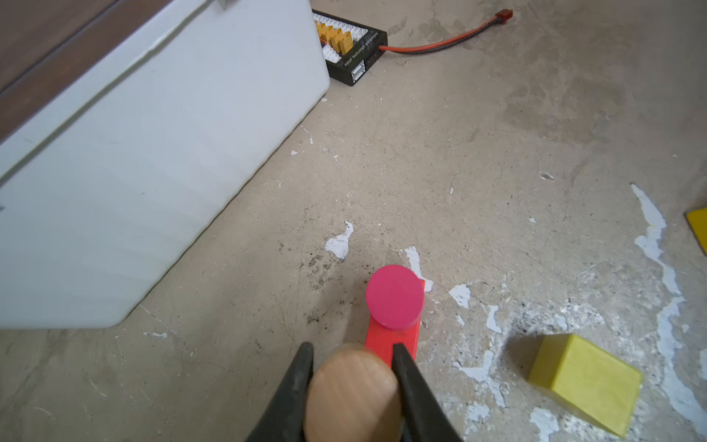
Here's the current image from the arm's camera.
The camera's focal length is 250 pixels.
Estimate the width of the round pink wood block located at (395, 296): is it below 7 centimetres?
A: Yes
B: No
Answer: A: Yes
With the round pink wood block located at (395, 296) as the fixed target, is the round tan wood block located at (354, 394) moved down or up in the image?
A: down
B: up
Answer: B: up
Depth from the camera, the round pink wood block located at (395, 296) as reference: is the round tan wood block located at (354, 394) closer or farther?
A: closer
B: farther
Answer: A: closer
